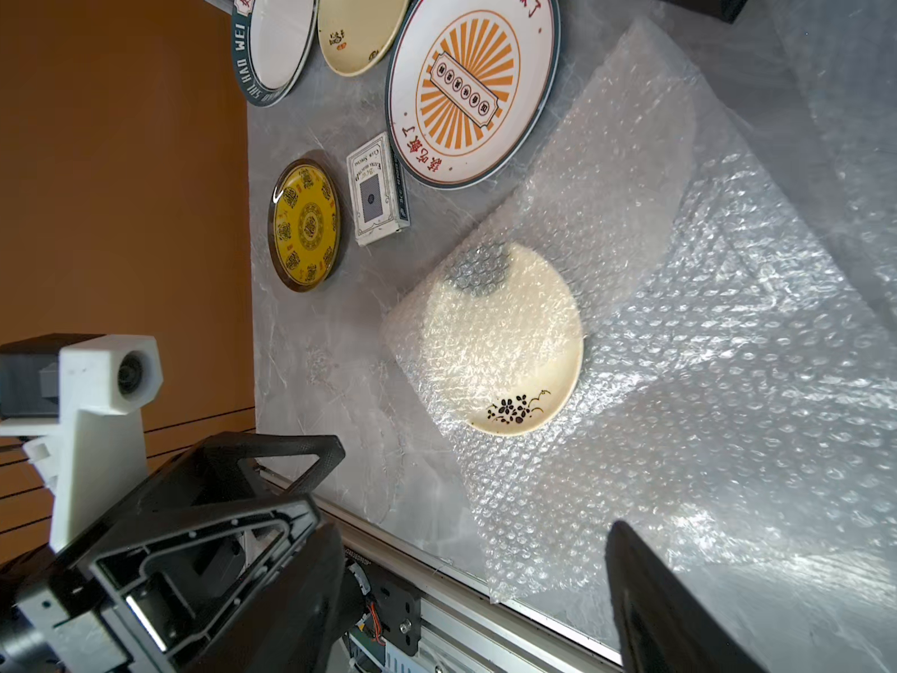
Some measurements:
How much do the fingers need to go left or right to get in line with the plate near (472, 68), in meters? Use a full sentence. Answer: The horizontal offset in the image from the tool tip to the plate near (472, 68) is 0.006 meters to the left.
Suppose you drive the end effector forward by 0.6 meters. Would you still come up short of the plate near (472, 68)? Answer: No.
